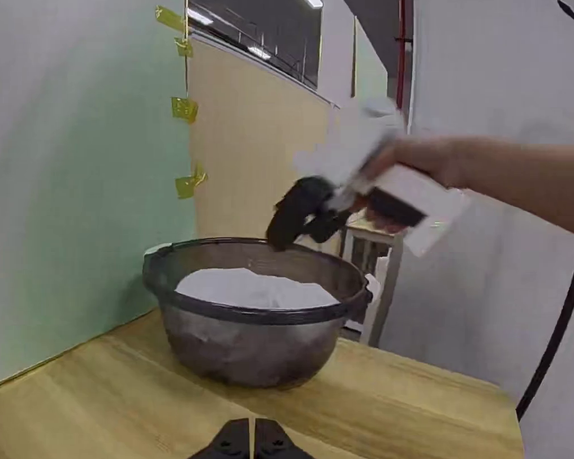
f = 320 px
The spot at pixel (462,76) is at a depth of 28.0 inches.
The spot at pixel (280,50) is at a depth of 232.0 inches.
The spot at pixel (323,101) is at a depth of 59.1 inches.
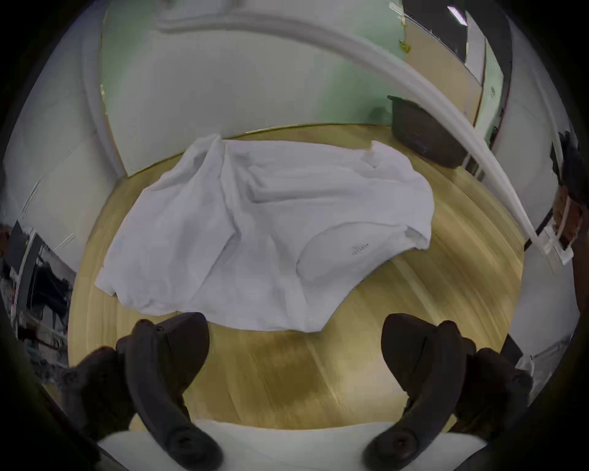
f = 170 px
The spot at pixel (259,337) is at a depth of 5.6 inches.
The spot at pixel (311,262) is at a depth of 7.2 inches.
The spot at pixel (246,109) is at a depth of 16.0 inches.
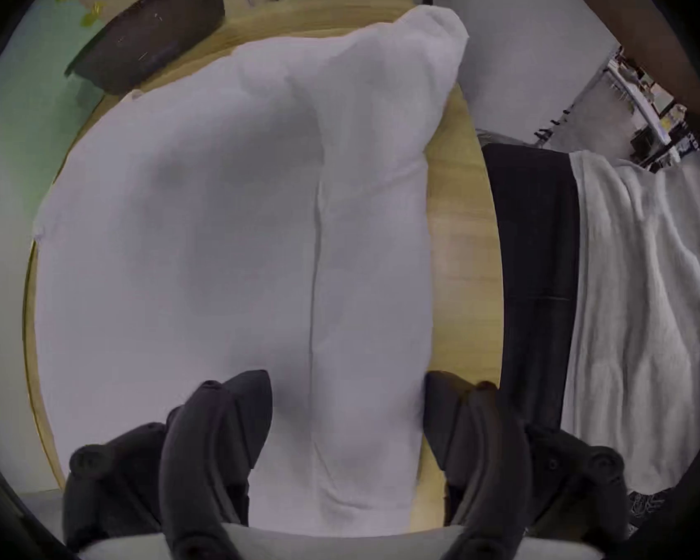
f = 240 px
The spot at pixel (325,399) is at a depth of 4.5 inches.
The spot at pixel (483,118) is at a depth of 32.3 inches.
The spot at pixel (470,343) is at a depth of 4.6 inches.
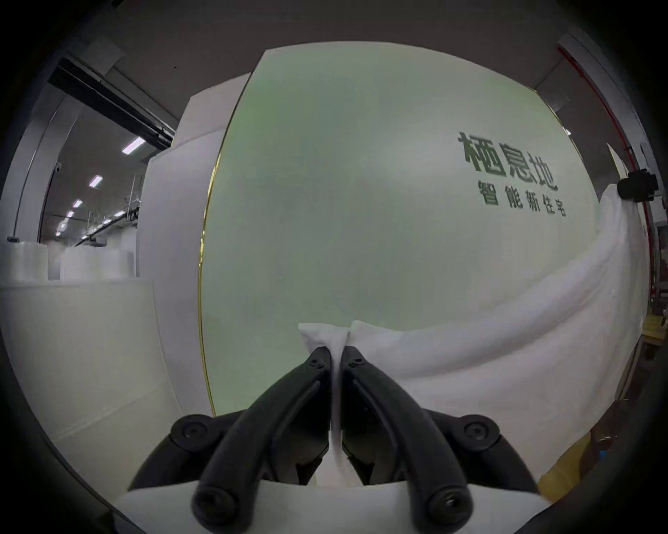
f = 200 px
The spot at pixel (227,288) is at a depth of 8.9 inches.
The spot at pixel (473,411) is at a depth of 7.3 inches.
The spot at pixel (442,236) is at a depth of 8.9 inches.
